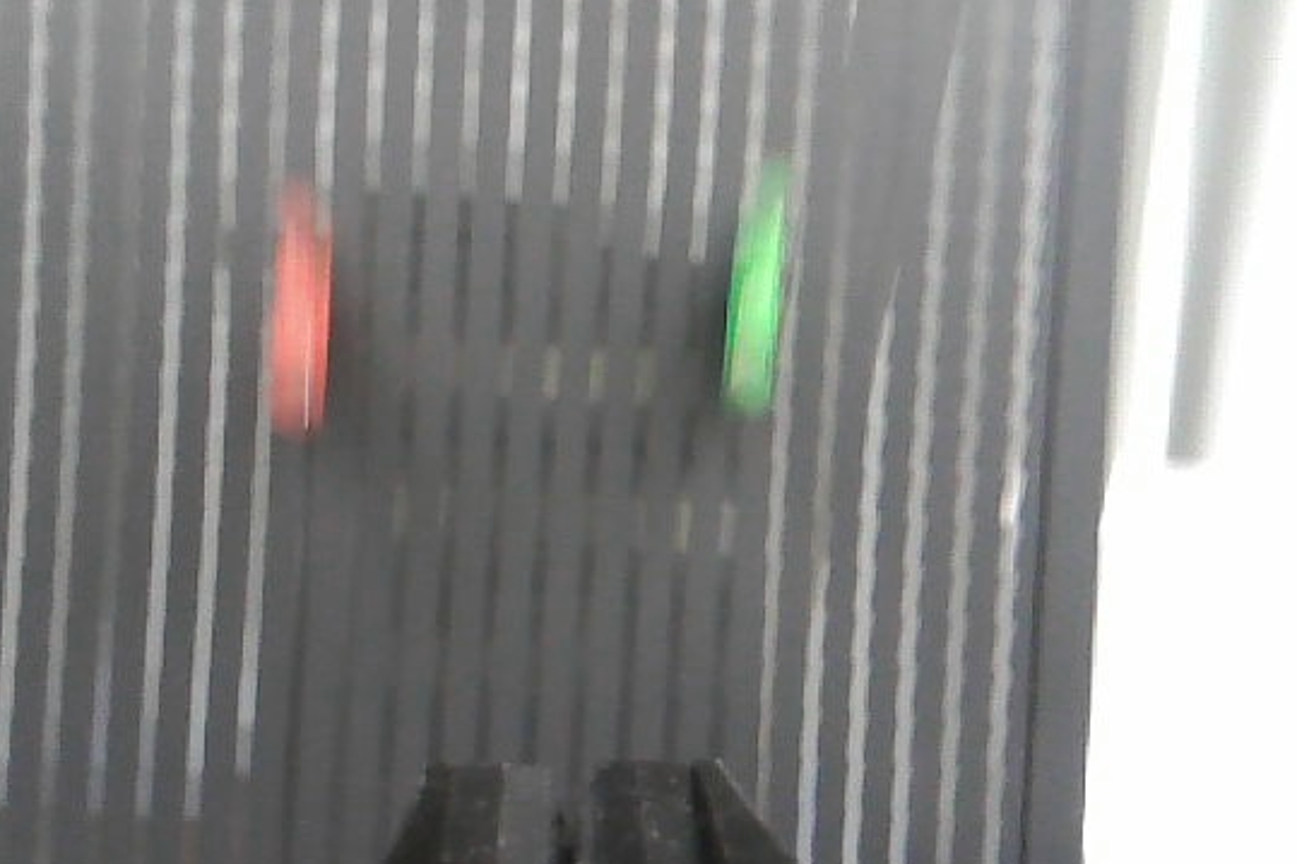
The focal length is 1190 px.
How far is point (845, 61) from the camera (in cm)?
41.6
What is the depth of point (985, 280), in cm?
41.8
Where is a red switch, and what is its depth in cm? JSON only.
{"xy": [299, 309], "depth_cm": 38.8}
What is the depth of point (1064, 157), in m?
0.421
